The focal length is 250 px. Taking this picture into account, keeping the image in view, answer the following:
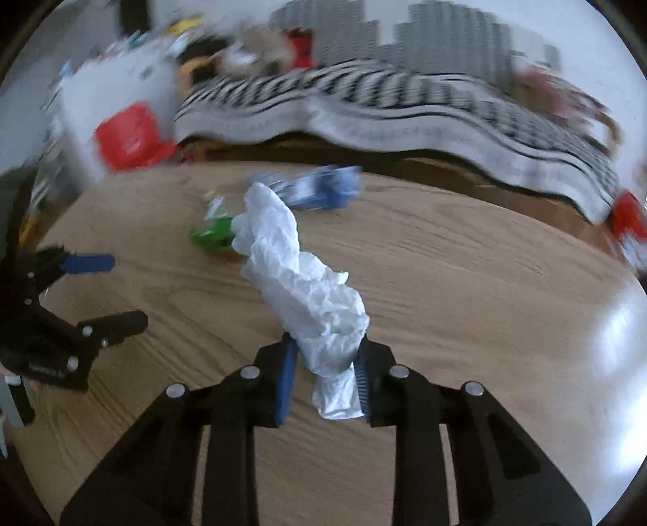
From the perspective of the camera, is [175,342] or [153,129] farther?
[153,129]

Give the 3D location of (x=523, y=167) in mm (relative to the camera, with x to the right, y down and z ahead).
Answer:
(531, -263, 468)

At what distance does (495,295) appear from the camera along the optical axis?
0.157 metres

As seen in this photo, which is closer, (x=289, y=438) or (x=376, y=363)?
(x=376, y=363)

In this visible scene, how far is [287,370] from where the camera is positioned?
0.087 m

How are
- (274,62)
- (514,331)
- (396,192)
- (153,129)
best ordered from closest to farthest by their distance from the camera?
(514,331)
(396,192)
(274,62)
(153,129)

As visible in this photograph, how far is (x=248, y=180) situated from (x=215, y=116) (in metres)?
0.644

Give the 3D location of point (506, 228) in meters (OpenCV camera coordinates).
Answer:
(0.185, -0.038, 0.203)

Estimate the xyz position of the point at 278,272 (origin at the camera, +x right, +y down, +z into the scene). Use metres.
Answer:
(-0.020, 0.003, 0.107)

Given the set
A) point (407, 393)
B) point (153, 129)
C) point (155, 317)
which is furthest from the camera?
point (153, 129)

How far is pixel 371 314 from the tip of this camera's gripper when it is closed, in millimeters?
41

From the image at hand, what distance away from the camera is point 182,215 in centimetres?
24.6

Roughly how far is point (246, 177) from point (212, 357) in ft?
0.715

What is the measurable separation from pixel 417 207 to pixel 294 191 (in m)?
0.118

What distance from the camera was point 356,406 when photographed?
0.370 feet

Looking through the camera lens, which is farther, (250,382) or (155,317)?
(155,317)

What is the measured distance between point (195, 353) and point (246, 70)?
3.267 ft

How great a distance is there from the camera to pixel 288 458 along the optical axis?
10.4 cm

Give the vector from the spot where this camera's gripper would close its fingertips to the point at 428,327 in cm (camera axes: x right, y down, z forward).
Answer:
(6.6, 0.3, 1.9)

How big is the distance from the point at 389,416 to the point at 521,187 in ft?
2.432

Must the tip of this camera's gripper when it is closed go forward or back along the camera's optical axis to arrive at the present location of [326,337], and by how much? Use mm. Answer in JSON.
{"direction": "back", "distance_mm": 33}

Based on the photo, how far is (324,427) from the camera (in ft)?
0.377

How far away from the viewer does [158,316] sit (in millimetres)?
164

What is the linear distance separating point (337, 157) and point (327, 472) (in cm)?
71.1

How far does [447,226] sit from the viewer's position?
0.206 metres

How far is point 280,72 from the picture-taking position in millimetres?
677

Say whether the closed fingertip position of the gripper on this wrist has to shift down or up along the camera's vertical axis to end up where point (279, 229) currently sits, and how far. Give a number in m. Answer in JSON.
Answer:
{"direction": "up", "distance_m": 0.053}
